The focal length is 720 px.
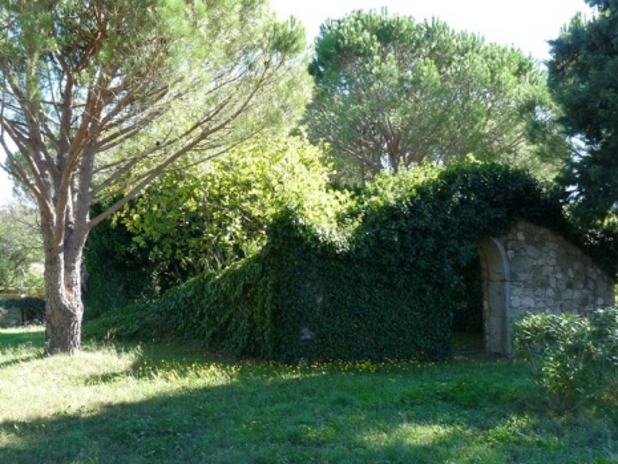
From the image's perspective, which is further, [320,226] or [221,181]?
[221,181]

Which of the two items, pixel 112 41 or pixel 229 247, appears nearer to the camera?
pixel 112 41

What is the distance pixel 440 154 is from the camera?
81.4 ft

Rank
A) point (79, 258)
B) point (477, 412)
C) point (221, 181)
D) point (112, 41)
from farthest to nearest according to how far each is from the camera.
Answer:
point (221, 181), point (79, 258), point (112, 41), point (477, 412)

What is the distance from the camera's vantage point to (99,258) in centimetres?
1939

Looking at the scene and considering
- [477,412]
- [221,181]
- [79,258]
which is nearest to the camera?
[477,412]

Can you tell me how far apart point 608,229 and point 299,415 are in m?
10.3

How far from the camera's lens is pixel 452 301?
13364 mm

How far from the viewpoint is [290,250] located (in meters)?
12.2

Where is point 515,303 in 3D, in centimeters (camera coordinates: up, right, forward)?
(-141, 405, 1452)

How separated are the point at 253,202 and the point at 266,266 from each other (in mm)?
3911

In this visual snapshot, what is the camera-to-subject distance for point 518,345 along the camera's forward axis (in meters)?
8.36

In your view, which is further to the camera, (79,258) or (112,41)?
(79,258)

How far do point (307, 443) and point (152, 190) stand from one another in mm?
11252

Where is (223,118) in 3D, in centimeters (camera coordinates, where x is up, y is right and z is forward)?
(199, -150, 1257)

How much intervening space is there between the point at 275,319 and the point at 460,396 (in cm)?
460

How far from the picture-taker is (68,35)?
443 inches

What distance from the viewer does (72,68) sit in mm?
11441

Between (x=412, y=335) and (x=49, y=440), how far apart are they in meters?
7.50

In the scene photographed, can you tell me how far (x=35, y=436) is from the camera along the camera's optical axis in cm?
677

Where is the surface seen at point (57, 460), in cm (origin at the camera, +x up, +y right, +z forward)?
(-188, -207, 591)

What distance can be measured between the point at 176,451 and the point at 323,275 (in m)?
6.27

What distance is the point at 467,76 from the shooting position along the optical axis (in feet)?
79.5
